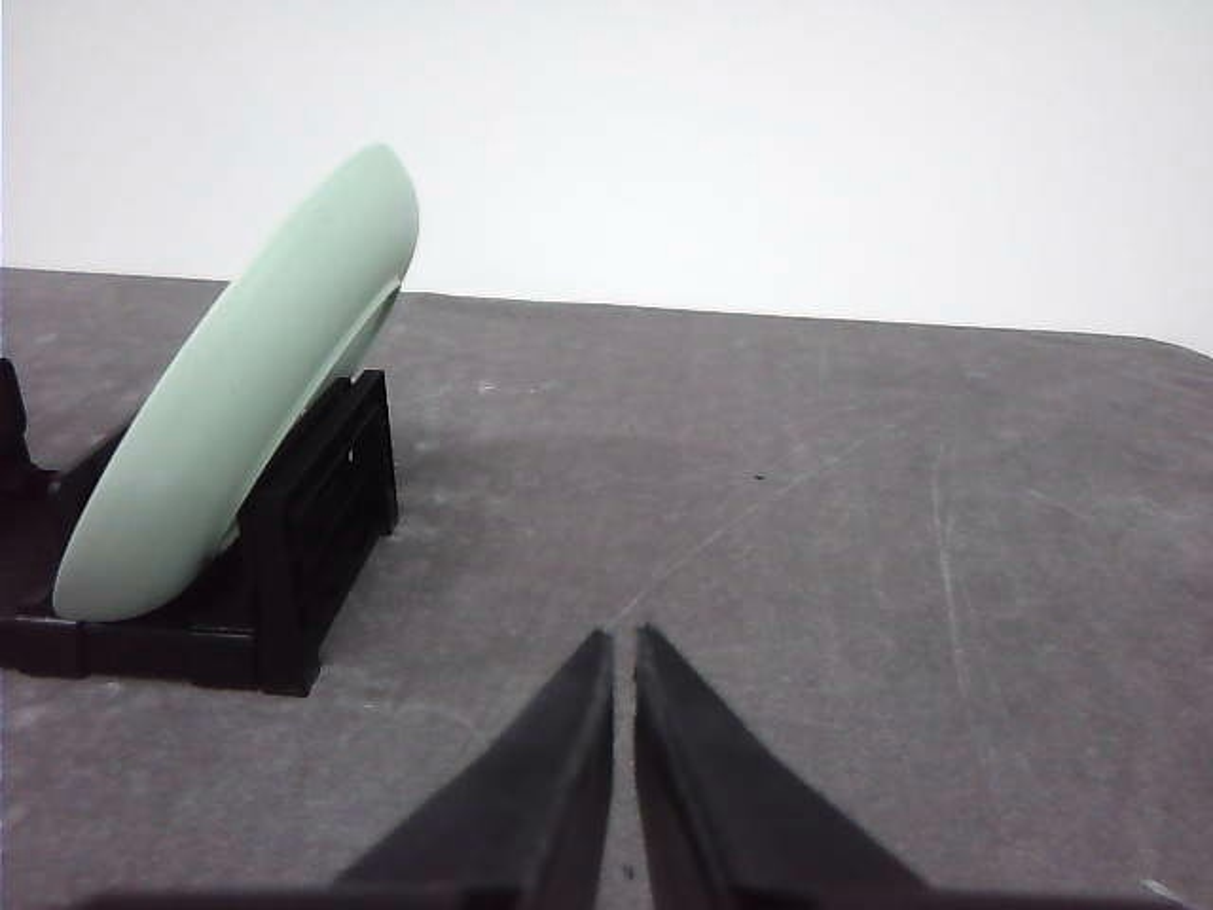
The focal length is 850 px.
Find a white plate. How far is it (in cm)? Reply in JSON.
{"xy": [289, 330], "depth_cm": 24.0}
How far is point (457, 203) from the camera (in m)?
0.694
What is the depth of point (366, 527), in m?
0.378
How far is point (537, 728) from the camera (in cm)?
9.3
